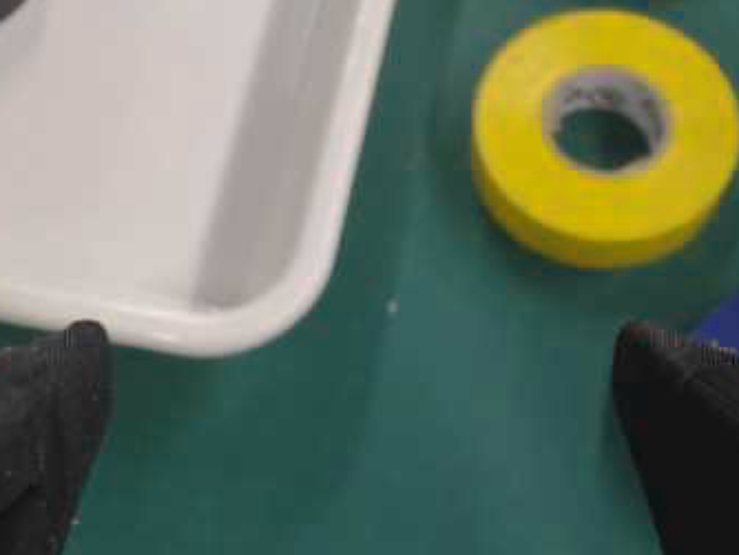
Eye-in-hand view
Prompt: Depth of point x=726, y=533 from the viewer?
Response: 13.4 centimeters

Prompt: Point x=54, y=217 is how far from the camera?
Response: 39.9 centimeters

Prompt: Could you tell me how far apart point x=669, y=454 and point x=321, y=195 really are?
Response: 22.1 centimeters

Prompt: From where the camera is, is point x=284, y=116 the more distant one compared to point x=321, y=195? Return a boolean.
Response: true

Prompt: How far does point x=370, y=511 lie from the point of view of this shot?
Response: 36.5 centimeters

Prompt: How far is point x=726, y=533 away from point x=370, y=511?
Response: 23.5 centimeters

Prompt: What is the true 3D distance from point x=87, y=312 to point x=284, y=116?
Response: 10.1 centimeters

